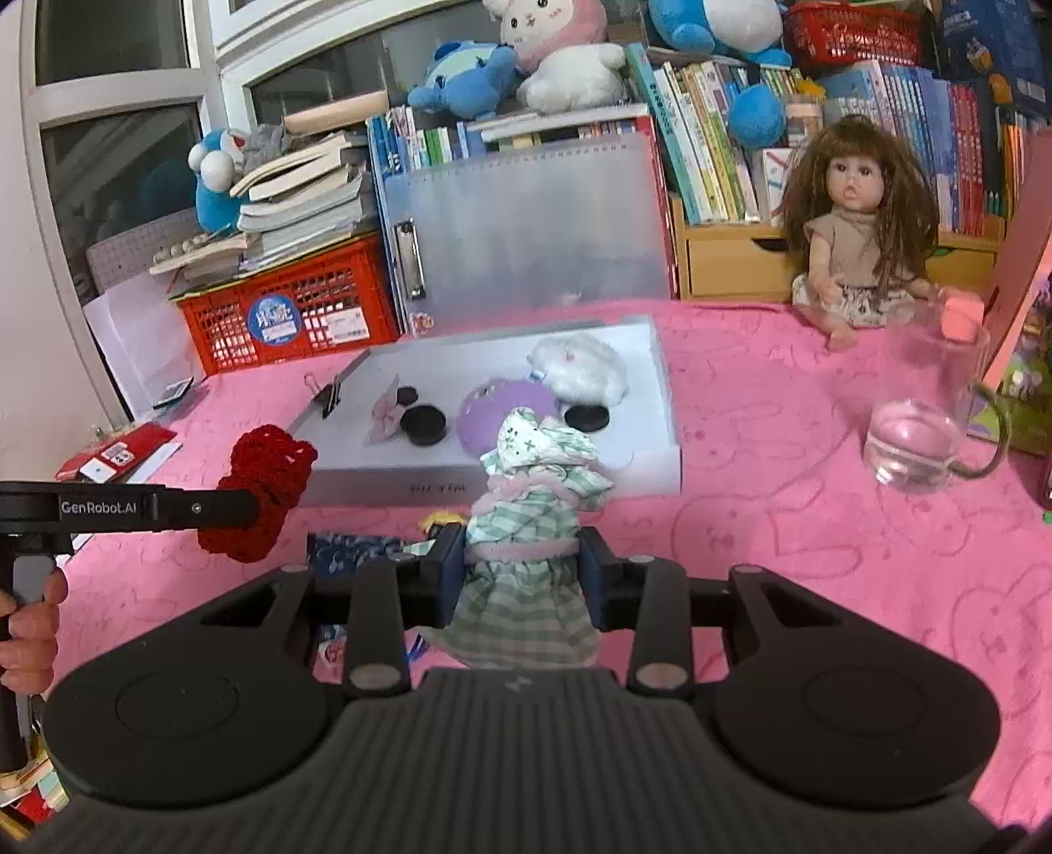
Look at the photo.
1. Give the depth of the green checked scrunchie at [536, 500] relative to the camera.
about 13.8 cm
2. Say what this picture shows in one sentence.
A gripper holds a piece of green and white fabric over a pink-covered table, with a shallow white tray of small items, a doll and shelves of books behind it.
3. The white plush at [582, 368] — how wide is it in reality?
about 7.9 cm
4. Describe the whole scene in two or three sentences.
A table with a pink cover printed with cartoon outlines holds a shallow white box, a clear glass mug and a long-haired doll. Books, plush toys and a red plastic basket are lined up at the back near a window. Two grippers reach in, one holding a dark red knitted-looking item and the other a green and white piece of fabric.
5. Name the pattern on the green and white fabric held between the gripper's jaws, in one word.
Checked
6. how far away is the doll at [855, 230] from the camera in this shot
about 39.5 cm
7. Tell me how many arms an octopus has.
An octopus has eight arms.
